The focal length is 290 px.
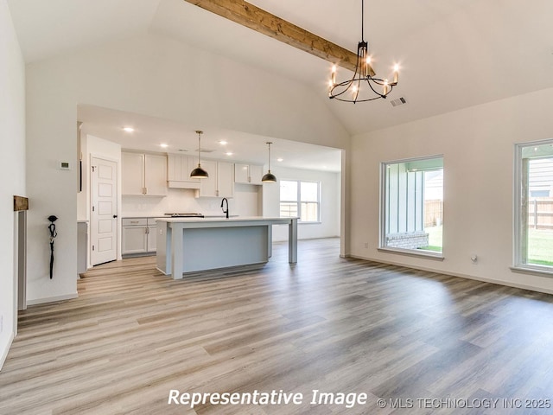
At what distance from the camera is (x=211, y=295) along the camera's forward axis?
384 centimetres

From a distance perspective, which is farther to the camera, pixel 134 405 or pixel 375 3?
pixel 375 3

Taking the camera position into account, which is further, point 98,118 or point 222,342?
point 98,118

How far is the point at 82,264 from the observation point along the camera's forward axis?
15.0 feet

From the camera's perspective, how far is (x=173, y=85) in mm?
4324

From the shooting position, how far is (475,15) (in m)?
3.63

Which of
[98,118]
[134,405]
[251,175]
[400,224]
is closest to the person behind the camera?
[134,405]

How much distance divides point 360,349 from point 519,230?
3.64m

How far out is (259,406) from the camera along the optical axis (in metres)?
1.75

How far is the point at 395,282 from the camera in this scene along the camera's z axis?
15.0ft

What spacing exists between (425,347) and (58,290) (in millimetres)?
4088

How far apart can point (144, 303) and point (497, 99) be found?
5801mm

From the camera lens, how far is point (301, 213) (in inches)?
410

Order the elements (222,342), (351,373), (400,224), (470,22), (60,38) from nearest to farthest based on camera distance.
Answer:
(351,373)
(222,342)
(60,38)
(470,22)
(400,224)

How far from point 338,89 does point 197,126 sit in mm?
2773

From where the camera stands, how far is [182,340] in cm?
258

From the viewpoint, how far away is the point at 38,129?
3.45 metres

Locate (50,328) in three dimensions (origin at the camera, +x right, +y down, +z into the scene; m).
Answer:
(-2.18, 1.16, 2.81)

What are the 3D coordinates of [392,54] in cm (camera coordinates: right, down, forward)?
(181, -237, 455)

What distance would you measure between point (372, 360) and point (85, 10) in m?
4.14

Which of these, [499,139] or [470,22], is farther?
[499,139]

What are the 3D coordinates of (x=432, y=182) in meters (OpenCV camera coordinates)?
(2.99, -0.47, 5.61)

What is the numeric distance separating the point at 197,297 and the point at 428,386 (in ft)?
8.85
